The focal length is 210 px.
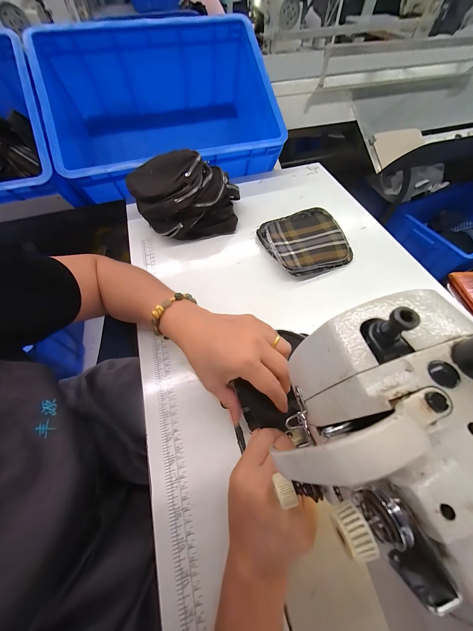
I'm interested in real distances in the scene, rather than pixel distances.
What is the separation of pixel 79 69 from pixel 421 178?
4.538ft

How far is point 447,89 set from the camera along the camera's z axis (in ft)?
3.051

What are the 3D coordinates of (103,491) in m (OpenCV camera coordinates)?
(-0.236, 0.312, 0.378)

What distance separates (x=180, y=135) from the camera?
0.674 meters

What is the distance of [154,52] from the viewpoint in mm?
545

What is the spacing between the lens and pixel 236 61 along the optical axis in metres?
0.598

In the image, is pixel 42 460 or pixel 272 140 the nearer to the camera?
pixel 42 460

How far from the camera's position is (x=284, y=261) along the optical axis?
15.31 inches

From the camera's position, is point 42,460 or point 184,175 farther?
point 184,175

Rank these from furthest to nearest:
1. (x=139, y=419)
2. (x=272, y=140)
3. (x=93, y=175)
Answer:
(x=272, y=140) > (x=93, y=175) > (x=139, y=419)

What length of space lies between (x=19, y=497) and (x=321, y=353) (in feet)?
0.935

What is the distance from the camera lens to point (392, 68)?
84.0 centimetres

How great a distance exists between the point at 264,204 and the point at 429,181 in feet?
3.440

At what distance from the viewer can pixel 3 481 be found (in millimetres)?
180

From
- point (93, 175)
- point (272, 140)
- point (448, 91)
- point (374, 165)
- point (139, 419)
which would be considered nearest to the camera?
point (139, 419)

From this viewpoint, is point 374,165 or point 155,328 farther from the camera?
point 374,165

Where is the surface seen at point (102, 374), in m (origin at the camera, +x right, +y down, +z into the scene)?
(-0.268, 0.118, 0.428)

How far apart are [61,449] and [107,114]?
33.62 inches

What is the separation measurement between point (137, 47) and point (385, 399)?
882mm

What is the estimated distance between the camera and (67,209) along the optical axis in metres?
0.503

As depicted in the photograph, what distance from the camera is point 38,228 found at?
520 mm

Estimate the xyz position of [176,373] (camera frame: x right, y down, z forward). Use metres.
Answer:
(-0.088, 0.084, 0.313)

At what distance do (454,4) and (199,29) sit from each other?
2098 mm
